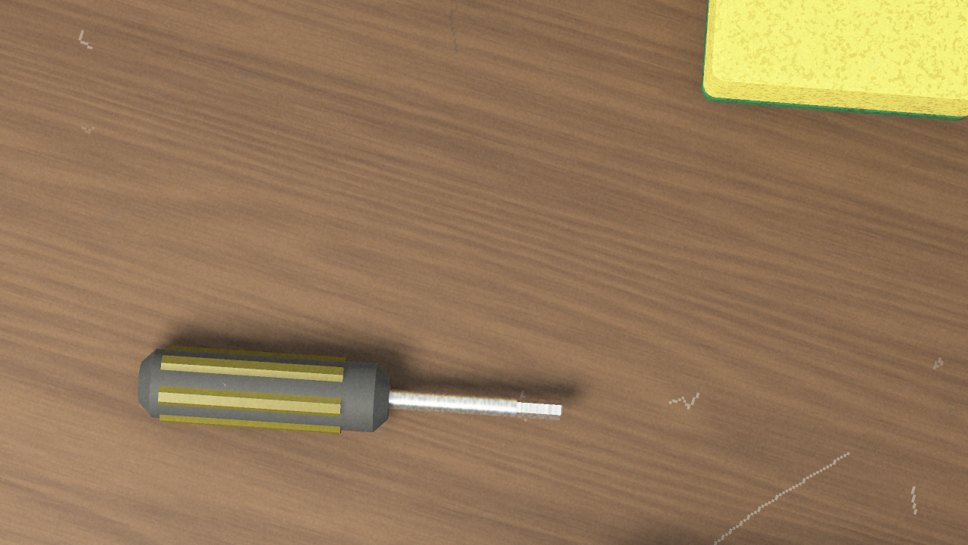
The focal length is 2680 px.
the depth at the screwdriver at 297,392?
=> About 576 mm.
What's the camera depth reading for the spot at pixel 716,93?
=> Close to 584 mm.
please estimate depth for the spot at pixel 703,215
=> Maybe 595 mm.
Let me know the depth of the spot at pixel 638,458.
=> Looks like 590 mm.
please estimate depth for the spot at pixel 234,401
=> It's roughly 576 mm from the lens.
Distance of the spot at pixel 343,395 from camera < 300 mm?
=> no
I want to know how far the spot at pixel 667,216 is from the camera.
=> 595 mm from the camera.
